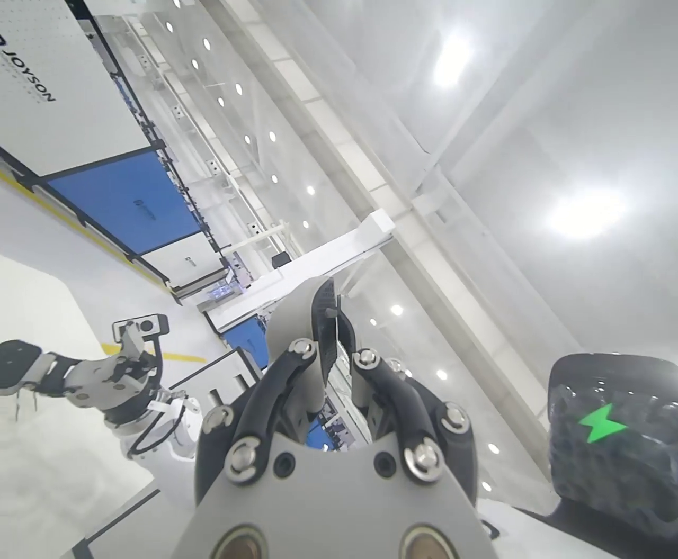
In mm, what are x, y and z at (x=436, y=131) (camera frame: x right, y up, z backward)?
(1231, 1847, -2796)

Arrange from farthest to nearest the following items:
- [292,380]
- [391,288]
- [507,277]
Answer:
[391,288]
[507,277]
[292,380]

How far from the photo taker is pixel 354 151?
3597 millimetres

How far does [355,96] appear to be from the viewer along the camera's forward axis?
3.374 metres

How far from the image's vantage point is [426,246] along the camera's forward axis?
11.106 ft

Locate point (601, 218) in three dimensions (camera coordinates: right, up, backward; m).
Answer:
(2.394, 0.614, -2.100)

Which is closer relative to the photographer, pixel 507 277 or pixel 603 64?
pixel 603 64

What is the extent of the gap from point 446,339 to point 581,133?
9.089ft

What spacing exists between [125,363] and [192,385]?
37.78 inches

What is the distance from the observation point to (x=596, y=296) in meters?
2.378

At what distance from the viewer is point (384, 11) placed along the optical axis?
8.547ft

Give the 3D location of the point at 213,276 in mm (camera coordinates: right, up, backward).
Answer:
(-1686, 147, -3328)

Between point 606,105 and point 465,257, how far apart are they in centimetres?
171.7

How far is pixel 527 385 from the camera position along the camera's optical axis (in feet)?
10.183

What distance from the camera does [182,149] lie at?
435.5 centimetres

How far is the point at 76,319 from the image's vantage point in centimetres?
56.9

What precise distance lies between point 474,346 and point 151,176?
13.674ft

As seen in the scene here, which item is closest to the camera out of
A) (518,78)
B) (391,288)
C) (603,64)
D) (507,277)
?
(603,64)

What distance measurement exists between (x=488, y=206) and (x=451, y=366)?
96.92 inches

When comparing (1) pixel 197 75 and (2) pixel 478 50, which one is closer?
(2) pixel 478 50

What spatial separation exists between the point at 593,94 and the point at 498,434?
415.8 cm

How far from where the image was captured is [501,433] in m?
3.560

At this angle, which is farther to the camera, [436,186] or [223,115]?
[223,115]
